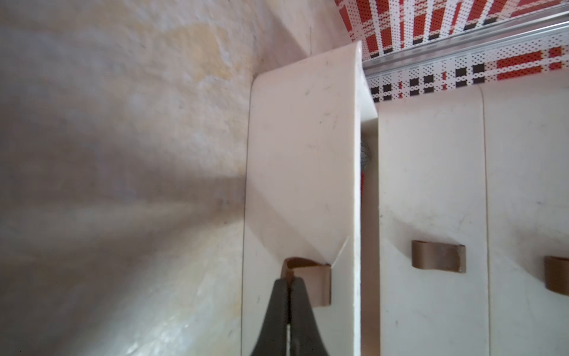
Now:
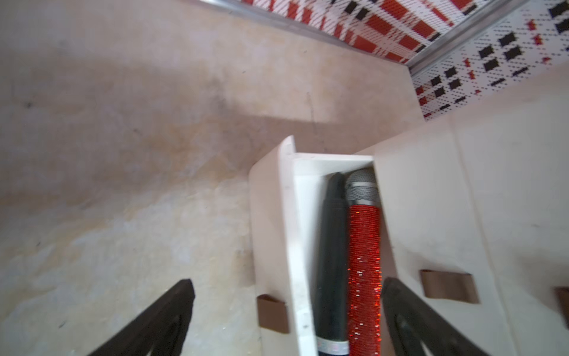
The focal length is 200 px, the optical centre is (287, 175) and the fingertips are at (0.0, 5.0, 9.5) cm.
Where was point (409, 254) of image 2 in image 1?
[399, 225]
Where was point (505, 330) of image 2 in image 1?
[484, 296]
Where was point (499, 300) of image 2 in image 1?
[486, 269]
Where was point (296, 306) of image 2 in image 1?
[355, 266]
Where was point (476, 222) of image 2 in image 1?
[484, 195]
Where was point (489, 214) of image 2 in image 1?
[498, 189]
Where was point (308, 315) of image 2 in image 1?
[359, 279]
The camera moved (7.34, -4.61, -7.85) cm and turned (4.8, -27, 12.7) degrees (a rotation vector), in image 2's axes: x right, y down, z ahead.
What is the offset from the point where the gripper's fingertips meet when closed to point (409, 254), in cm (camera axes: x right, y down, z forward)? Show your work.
Same point in image 1: (399, 225)
Lens distortion: small
Without the rotation = (399, 225) rotated by (-4.8, 27, -12.7) degrees = (613, 222)
Parallax in x = 613 − 409 = 204 px
Pixels from centre = 613 − 287 = 326 px
Depth = (focal length × move right − pixels from centre × move ahead) / parallax = (200 × 7.34 − 326 × (-7.85)) / 204 = (1468 − (-2559.1)) / 204 = 4027.1 / 204 = 19.7 cm
Right of the camera ≈ 11.9 cm
Down from the camera ≈ 7.3 cm
From the fingertips = (right, down, depth) − fingertips = (11.9, 7.3, 19.7) − (0.0, 5.0, 9.5) = (11.9, 2.3, 10.2) cm
Is that point where the fingertips would close? no
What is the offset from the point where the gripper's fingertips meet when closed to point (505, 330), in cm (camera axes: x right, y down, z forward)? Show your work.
Same point in image 1: (484, 296)
Lens distortion: small
Without the rotation = (484, 296) rotated by (-4.8, 27, -12.7) degrees = (1050, 383)
Parallax in x = 1050 − 505 = 545 px
Pixels from centre = 1050 − 287 = 763 px
Depth = (focal length × move right − pixels from centre × move ahead) / parallax = (200 × 7.34 − 763 × (-7.85)) / 545 = (1468 − (-5989.55)) / 545 = 7457.55 / 545 = 13.7 cm
Right of the camera ≈ 14.9 cm
Down from the camera ≈ 10.0 cm
From the fingertips = (right, down, depth) − fingertips = (14.9, 10.0, 13.7) − (0.0, 5.0, 9.5) = (14.9, 5.0, 4.2) cm
Is that point where the fingertips would close? no
